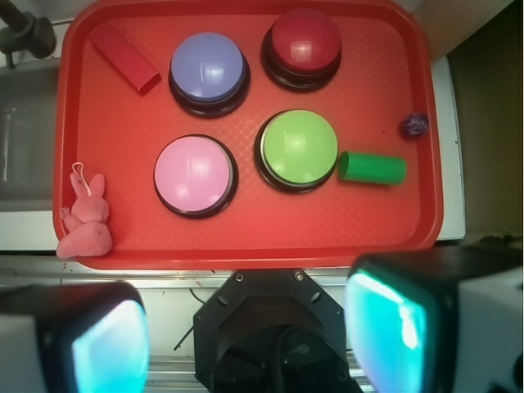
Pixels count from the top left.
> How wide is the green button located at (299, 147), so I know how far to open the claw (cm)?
7.3
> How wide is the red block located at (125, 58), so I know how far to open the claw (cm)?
3.1
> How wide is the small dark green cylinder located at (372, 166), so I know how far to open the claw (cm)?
2.9
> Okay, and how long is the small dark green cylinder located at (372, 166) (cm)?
6.6
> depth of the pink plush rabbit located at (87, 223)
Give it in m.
0.261
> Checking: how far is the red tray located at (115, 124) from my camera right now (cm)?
29.2
